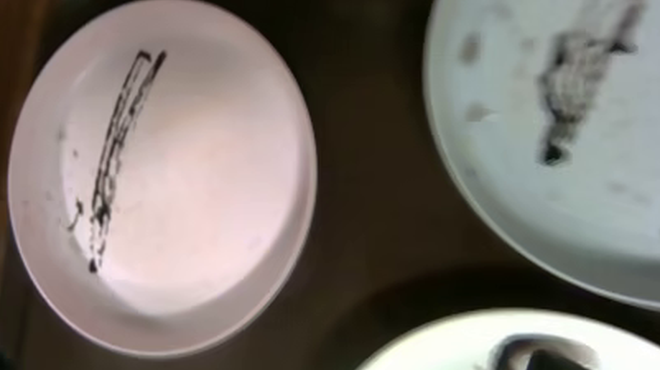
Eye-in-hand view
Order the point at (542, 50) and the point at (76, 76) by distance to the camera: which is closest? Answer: point at (542, 50)
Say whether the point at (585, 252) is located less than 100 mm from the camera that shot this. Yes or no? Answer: No
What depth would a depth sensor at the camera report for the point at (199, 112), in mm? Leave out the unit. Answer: 287
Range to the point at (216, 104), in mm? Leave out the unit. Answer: 285
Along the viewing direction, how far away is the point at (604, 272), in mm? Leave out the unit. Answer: 228
